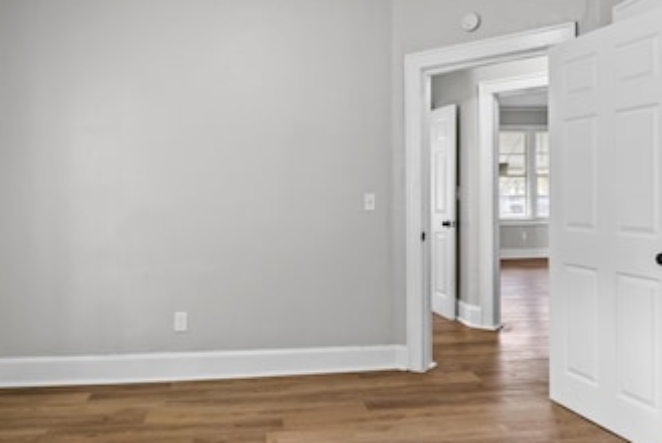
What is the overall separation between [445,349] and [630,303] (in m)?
1.89

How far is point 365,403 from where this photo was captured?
3266 millimetres

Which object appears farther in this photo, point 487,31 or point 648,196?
point 487,31

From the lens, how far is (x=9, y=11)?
3.40m

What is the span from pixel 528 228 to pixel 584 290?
289 inches

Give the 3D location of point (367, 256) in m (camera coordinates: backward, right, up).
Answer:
(-3.89, 0.23, -0.24)

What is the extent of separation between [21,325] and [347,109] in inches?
102

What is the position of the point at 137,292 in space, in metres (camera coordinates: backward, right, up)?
(-3.61, -1.29, -0.47)

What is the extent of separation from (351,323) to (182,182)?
59.1 inches

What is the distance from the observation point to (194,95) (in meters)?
3.63

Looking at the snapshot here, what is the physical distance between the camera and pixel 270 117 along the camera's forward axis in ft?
12.3

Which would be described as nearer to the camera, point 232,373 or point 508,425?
point 508,425

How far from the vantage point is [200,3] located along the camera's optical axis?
361cm

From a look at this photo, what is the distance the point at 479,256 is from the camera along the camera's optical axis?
5.26 meters

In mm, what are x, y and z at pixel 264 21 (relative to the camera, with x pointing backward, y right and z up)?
(-3694, -460, 1349)

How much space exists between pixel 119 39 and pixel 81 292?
5.51ft

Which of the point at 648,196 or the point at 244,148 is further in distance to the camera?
the point at 244,148

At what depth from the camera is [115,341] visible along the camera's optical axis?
3.59m

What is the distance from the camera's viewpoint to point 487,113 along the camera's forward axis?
5239 millimetres

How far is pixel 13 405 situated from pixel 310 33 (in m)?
2.98

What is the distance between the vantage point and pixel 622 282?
2836 millimetres
